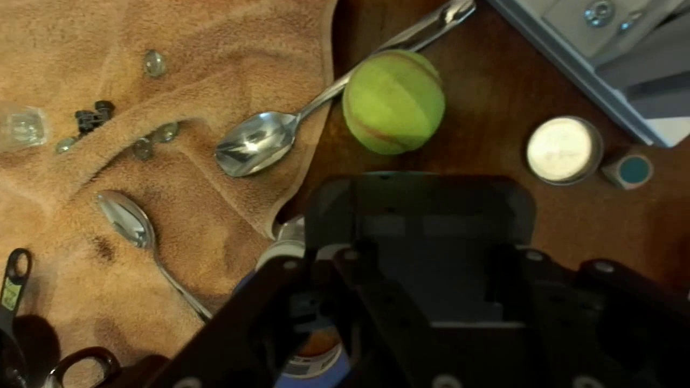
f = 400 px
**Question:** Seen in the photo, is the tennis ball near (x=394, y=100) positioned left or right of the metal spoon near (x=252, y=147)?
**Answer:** right

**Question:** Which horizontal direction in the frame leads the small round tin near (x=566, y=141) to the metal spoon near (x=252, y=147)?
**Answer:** left

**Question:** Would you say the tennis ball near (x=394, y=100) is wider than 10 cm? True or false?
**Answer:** false

